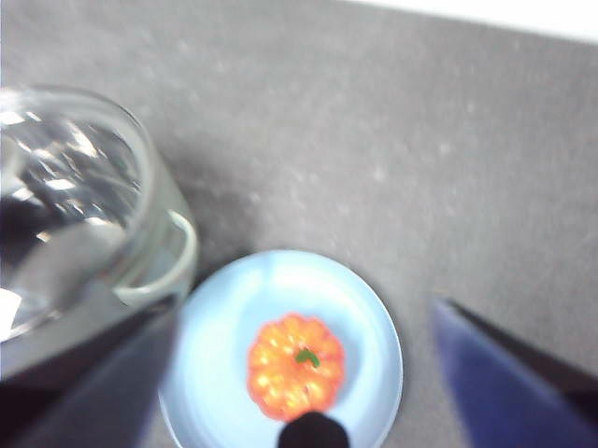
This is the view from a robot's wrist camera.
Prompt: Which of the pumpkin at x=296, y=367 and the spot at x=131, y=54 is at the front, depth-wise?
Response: pumpkin at x=296, y=367

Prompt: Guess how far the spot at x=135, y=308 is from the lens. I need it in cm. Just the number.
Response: 30.8

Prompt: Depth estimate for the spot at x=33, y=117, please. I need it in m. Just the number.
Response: 0.377

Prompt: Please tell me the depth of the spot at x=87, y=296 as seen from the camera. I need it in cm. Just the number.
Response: 27.2

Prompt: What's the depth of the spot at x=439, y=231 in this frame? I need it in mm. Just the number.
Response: 439

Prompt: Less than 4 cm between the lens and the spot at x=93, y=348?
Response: No

